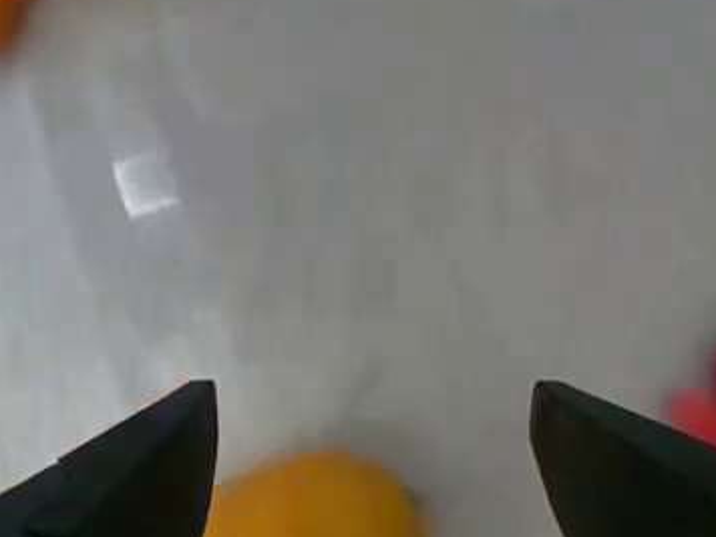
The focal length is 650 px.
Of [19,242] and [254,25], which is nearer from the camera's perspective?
[19,242]

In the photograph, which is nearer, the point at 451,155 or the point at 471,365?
the point at 471,365

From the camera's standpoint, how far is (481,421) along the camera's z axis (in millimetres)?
198

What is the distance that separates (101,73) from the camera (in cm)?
23.2

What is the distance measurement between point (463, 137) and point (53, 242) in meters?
0.14

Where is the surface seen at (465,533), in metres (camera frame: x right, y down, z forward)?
(0.032, 0.078, 0.189)

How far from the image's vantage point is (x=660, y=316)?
8.20 inches

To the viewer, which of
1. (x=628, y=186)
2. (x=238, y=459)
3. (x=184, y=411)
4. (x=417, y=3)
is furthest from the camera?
(x=417, y=3)

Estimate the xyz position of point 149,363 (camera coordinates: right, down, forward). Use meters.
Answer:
(-0.066, 0.030, 0.202)

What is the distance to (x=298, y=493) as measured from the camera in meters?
0.18

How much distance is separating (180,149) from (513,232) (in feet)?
0.38

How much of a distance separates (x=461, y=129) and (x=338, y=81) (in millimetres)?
46

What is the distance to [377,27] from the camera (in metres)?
0.24

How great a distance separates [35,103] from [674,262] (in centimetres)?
22.3

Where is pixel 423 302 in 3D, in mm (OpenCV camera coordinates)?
(20, 11, 209)

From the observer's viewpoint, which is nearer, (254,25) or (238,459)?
(238,459)

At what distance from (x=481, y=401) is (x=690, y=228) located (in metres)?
0.09

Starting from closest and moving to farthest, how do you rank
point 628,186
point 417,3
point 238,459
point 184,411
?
point 184,411 → point 238,459 → point 628,186 → point 417,3

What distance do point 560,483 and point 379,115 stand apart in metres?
0.15

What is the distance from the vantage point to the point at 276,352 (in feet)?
0.67

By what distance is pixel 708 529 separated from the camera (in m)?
0.07

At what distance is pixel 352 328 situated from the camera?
0.676 ft

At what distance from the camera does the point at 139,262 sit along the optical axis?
0.694 feet
